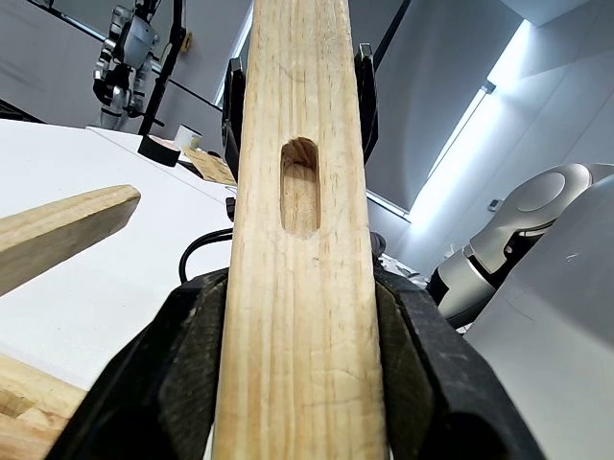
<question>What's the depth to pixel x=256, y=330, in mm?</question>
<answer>About 73mm.</answer>
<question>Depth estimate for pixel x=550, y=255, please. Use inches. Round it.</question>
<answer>About 7in.</answer>
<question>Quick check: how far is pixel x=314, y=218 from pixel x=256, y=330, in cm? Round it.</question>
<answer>About 4cm.</answer>
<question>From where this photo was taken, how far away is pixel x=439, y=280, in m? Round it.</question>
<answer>About 0.32m.</answer>
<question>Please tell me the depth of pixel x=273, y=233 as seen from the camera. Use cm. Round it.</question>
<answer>About 8cm.</answer>
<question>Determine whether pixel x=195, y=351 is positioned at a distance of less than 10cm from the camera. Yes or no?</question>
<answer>Yes.</answer>
